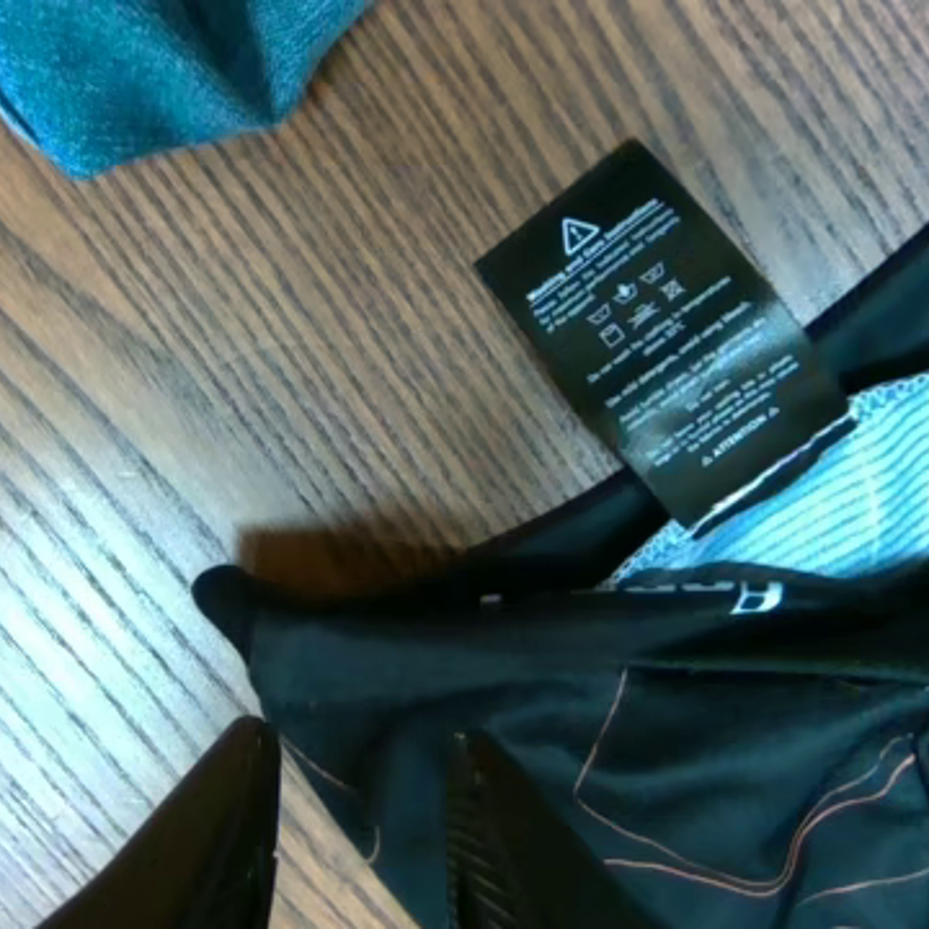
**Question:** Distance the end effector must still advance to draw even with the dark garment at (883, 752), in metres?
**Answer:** 0.035 m

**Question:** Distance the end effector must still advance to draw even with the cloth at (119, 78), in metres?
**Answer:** 0.047 m

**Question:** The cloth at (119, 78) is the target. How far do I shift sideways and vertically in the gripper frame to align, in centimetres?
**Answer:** Left: 3.1 cm and up: 7.0 cm

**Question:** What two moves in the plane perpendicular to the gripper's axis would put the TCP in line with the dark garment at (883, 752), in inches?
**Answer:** Right: 3.5 in and down: 1.3 in

